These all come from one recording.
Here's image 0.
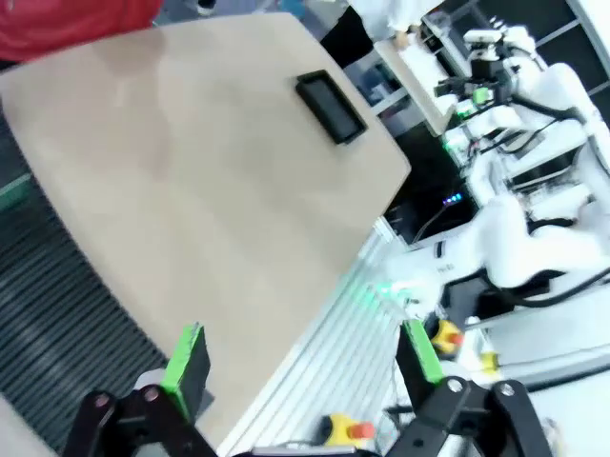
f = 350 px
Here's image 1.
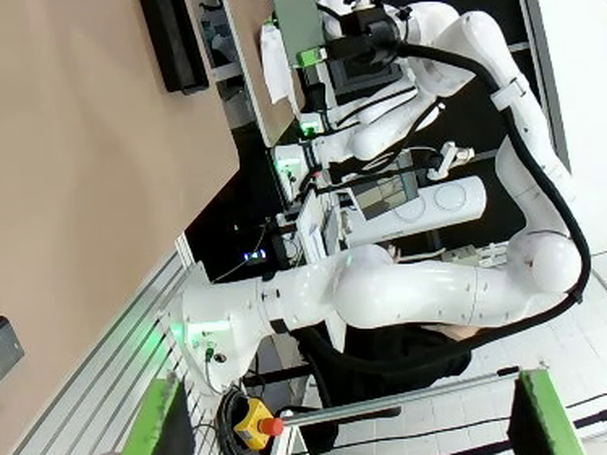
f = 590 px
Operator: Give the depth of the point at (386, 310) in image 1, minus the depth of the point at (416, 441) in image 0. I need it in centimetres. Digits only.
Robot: 89.7
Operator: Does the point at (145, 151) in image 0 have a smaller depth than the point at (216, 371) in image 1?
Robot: Yes.
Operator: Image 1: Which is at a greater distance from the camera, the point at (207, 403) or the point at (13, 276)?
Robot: point at (207, 403)
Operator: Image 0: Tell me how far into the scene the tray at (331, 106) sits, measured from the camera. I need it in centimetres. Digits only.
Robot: 79.4
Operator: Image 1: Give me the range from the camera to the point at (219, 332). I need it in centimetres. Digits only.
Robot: 103.8
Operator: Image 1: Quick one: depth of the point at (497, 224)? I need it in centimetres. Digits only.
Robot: 508.1
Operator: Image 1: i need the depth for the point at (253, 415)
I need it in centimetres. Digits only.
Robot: 111.8
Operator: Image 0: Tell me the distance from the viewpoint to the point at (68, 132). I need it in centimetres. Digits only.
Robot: 37.0
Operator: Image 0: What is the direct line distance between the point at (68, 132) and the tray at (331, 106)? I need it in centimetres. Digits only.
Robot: 59.3
